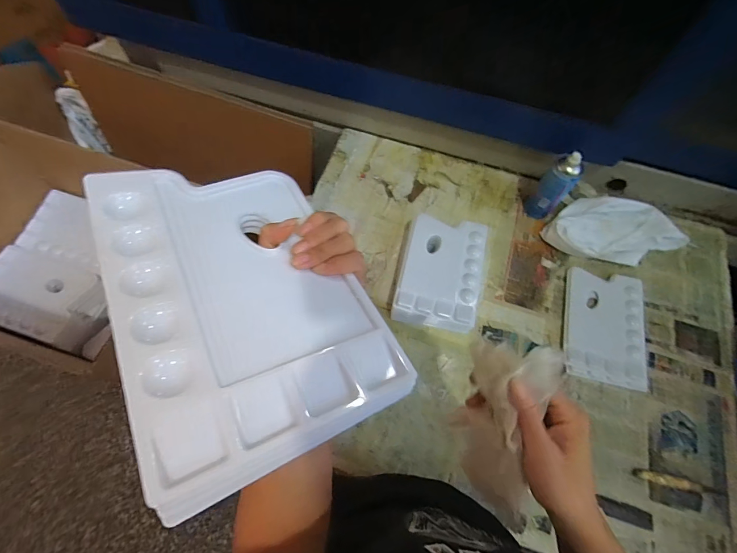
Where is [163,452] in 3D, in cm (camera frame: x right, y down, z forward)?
(-10.4, 9.0, 18.3)

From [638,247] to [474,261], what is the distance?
0.430 metres

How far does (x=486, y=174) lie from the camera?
3.042 ft

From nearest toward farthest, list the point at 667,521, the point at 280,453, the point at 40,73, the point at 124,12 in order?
the point at 280,453 < the point at 667,521 < the point at 124,12 < the point at 40,73

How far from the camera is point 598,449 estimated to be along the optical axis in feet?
2.171

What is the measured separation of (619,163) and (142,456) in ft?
3.172

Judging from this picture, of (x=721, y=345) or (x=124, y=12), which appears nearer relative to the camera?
(x=721, y=345)

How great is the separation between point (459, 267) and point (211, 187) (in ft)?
1.773

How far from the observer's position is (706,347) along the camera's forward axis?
2.419 ft

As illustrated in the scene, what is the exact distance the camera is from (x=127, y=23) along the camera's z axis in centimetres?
85.3

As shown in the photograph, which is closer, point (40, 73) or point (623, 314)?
point (623, 314)

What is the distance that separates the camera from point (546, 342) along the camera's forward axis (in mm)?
750

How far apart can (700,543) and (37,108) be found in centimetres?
214.6

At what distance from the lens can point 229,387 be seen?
0.208 metres

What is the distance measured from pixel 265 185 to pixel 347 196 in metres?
0.580

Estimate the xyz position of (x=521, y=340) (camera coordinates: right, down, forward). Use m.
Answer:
(0.322, 0.134, 0.754)

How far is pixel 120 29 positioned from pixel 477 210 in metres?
0.972

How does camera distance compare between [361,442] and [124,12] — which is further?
[124,12]

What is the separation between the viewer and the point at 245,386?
21.1 centimetres

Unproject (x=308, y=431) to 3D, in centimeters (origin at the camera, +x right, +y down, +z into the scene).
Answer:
(-3.5, 9.0, 20.9)

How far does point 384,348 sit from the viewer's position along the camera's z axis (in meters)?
0.251

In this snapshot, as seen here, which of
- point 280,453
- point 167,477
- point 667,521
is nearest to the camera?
point 167,477

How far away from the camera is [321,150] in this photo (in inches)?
40.75
